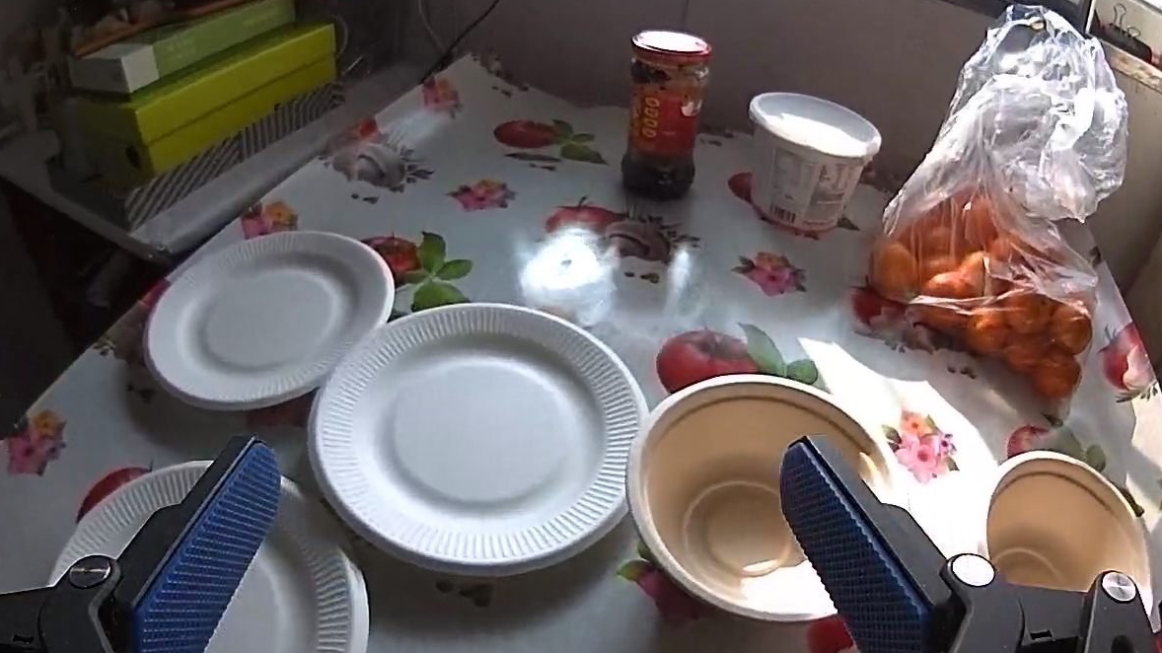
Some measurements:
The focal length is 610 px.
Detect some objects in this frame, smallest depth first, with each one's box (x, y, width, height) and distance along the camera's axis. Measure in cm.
beige paper bowl: [627, 376, 264, 245], 27.5 cm
plastic bag of oranges: [869, 7, 258, 396], 28.9 cm
white paper plate: [309, 304, 337, 271], 31.0 cm
white paper plate: [145, 232, 250, 177], 38.2 cm
white plastic tub: [750, 93, 131, 142], 43.3 cm
glass jar with red lid: [621, 31, 90, 169], 45.0 cm
yellow-green box: [73, 23, 263, 164], 47.6 cm

